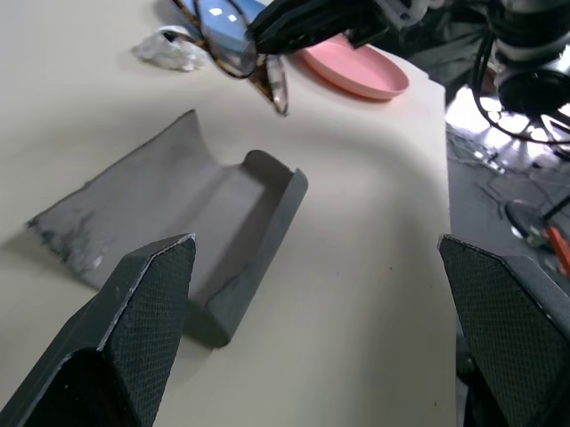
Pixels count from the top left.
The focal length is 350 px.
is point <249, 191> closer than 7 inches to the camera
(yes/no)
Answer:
no
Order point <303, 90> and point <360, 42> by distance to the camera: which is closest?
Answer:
point <360, 42>
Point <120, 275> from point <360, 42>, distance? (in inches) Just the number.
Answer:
10.8
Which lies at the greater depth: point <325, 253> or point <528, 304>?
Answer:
point <325, 253>
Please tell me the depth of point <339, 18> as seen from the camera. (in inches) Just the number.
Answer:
9.7
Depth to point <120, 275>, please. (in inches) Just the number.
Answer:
2.8
